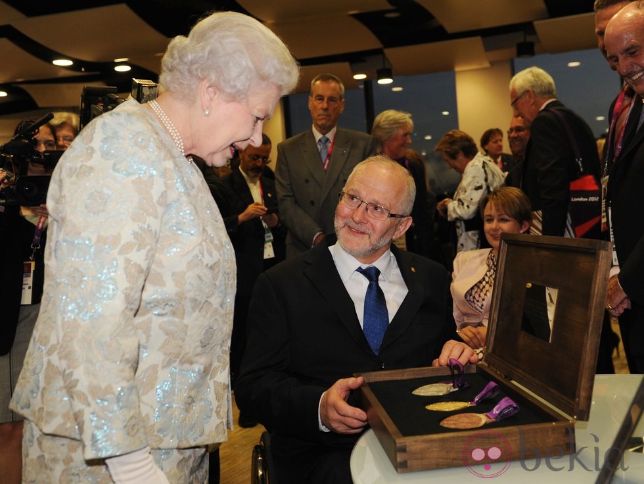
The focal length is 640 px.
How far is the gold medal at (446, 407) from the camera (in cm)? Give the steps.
Edges: (425, 407), (473, 405)
Actual size ≈ 10.2 cm
Apparent size = √((473 − 425)² + (407 − 405)²) = 48 px
Depth = focal length × actual size / apparent size = 640 × 10.2 / 48 = 136.0 cm
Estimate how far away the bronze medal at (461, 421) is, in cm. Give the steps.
Edges: (441, 421), (488, 421)
Actual size ≈ 9.2 cm
Apparent size = 488 − 441 = 47 px
Depth = focal length × actual size / apparent size = 640 × 9.2 / 47 = 125.3 cm
